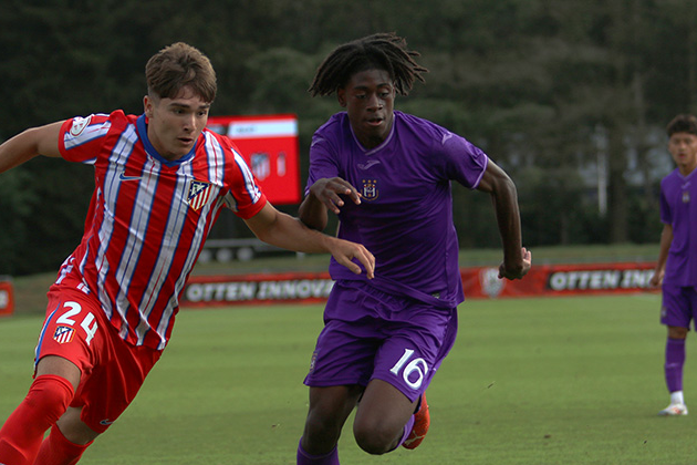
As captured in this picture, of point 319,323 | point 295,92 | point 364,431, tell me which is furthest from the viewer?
point 295,92

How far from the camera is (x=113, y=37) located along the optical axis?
6057 centimetres

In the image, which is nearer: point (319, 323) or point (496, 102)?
point (319, 323)

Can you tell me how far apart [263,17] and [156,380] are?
48.8 meters

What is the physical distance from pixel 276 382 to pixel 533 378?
2.91 m

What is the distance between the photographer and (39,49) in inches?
2315

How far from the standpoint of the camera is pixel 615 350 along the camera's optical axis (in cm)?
1633

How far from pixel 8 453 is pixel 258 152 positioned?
106 ft

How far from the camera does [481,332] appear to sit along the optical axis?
2074 centimetres

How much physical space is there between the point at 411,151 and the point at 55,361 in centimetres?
173

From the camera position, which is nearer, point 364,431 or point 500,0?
point 364,431

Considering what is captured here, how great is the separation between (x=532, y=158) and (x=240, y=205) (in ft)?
173

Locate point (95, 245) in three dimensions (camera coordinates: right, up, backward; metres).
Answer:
(-1.08, -0.06, -5.12)

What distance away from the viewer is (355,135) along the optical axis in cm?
520

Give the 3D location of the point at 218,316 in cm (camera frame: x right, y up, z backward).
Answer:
(-324, -209, -2975)

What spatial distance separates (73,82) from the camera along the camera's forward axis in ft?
196

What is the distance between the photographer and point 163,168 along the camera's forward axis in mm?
5112

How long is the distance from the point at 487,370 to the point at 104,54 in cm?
4873

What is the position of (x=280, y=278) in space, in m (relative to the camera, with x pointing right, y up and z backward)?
(-1.98, -1.34, -34.76)

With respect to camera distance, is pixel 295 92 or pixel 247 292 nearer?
pixel 247 292

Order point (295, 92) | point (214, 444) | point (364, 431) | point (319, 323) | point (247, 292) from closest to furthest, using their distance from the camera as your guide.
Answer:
point (364, 431)
point (214, 444)
point (319, 323)
point (247, 292)
point (295, 92)

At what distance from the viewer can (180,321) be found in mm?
27212

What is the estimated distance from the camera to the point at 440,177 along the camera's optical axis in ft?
17.1
